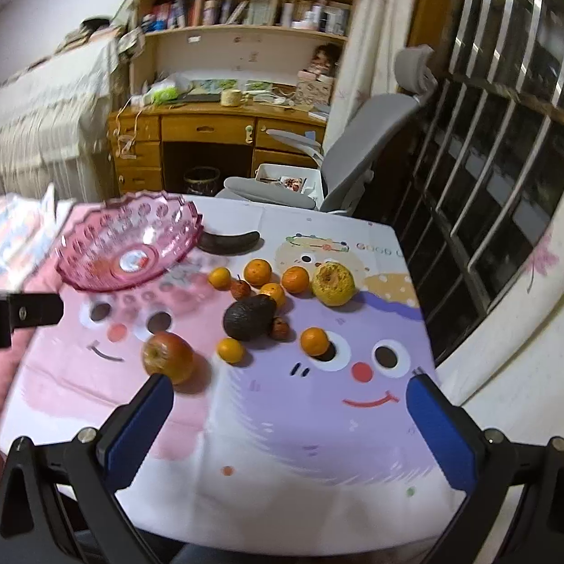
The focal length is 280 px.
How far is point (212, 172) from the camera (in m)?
1.643
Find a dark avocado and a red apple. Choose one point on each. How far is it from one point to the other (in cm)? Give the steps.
Dark avocado: at (247, 319), depth ≈ 35.8 cm
Red apple: at (166, 353), depth ≈ 30.0 cm
Gap across the image ≈ 9.8 cm
Depth gap = 35.8 - 30.0 = 5.8 cm
Straight-line distance = √(gap across the image² + depth gap²) = √(9.8² + 5.8²) = 11.4 cm
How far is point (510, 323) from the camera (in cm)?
23.3
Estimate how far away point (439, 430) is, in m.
0.082
